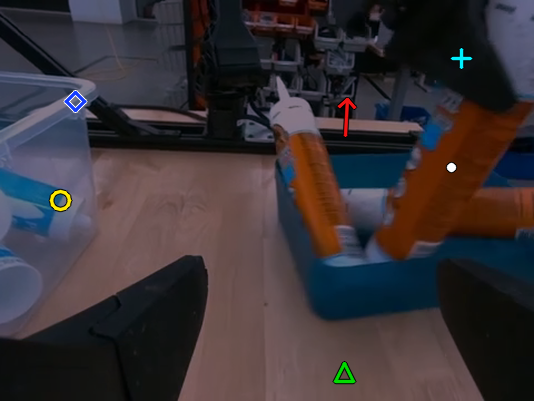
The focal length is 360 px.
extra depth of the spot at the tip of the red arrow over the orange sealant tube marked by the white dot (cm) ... 192.5
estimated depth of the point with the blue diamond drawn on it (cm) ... 28.3
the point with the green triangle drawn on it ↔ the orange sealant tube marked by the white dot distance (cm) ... 16.0
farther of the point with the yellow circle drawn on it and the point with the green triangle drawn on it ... point with the yellow circle drawn on it
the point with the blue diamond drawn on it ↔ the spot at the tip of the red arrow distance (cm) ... 203.6
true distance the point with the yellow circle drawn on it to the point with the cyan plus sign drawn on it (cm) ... 31.4
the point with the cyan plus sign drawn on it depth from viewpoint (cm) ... 19.3
